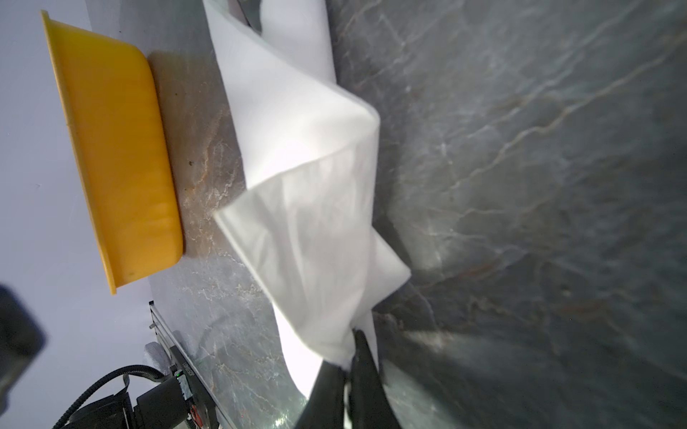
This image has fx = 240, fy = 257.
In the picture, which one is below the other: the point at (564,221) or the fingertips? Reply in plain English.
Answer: In the picture, the fingertips are below the point at (564,221).
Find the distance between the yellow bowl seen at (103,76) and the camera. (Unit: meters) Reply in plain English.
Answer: Somewhere near 0.207 m.
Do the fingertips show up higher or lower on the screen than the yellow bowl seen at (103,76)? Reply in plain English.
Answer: In the picture, the fingertips appear lower than the yellow bowl seen at (103,76).
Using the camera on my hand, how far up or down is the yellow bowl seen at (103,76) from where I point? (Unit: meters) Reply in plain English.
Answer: It's 0.087 m up.
